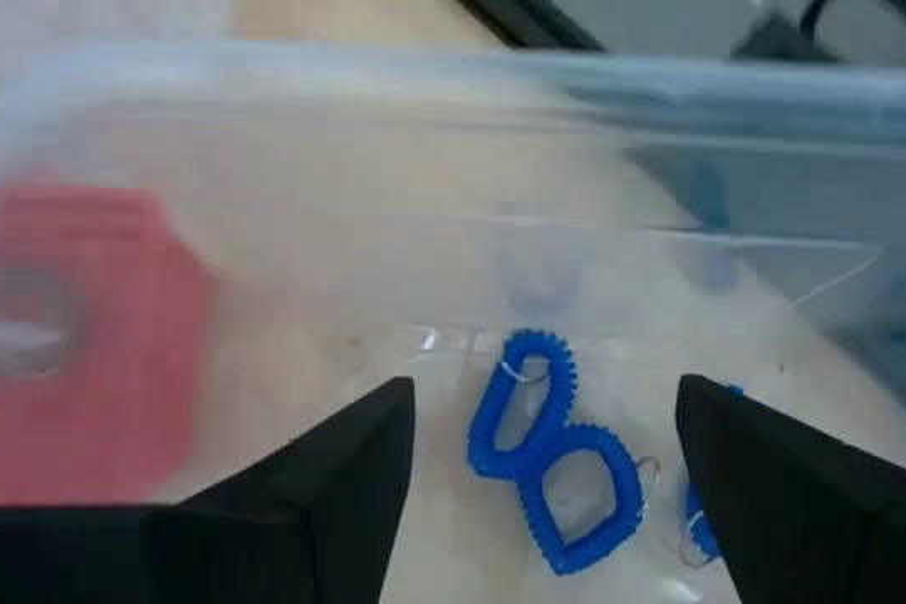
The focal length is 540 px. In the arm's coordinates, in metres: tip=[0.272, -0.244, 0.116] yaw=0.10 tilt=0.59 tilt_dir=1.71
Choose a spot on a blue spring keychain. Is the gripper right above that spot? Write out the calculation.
Blue spring keychain: at (552, 438)
Going straight down, the gripper lands at: (523, 416)
Gap right in the image: about 0.012 m
Gap up in the image: about -0.009 m
Image right, in the arm's axes = (cos(yaw), sin(yaw)) = (cos(0.10), sin(0.10)) = (0.995, 0.100)
Image up, in the arm's axes = (-sin(yaw), cos(yaw)) = (-0.100, 0.995)
Move = gap right * image right + gap up * image up = 0.012 * (0.995, 0.100) + (-0.009) * (-0.100, 0.995) = (0.013, -0.008) m
Goal = tip + move = (0.272, -0.244) + (0.013, -0.008) = (0.285, -0.252) m
Length of the move = sqrt(0.013^2 + (-0.008)^2) = 0.015 m
Lined up (within 0.02 m)? 0.015 < 0.02, so yes
